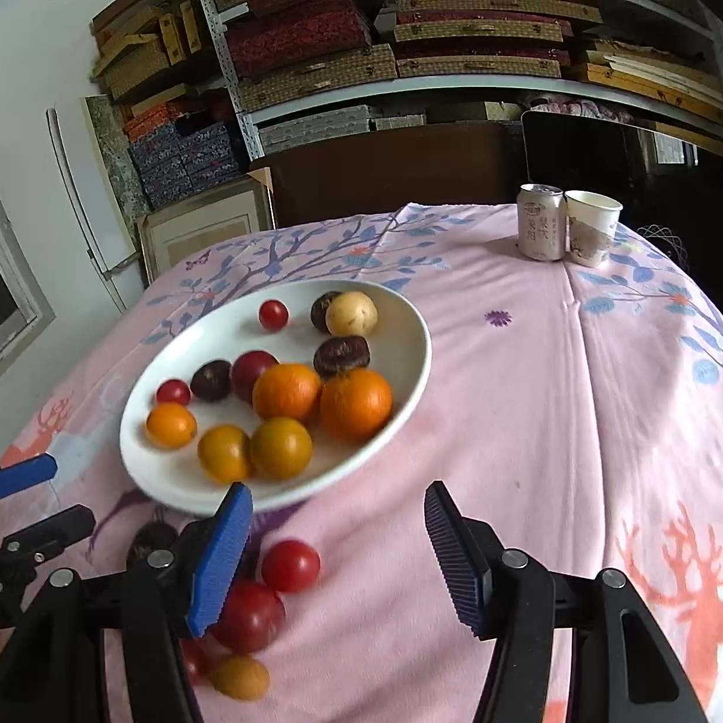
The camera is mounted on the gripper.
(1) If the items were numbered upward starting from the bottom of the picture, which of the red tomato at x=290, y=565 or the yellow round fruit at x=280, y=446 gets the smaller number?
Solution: the red tomato
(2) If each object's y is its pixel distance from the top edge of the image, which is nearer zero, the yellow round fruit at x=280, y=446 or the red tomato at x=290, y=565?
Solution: the yellow round fruit
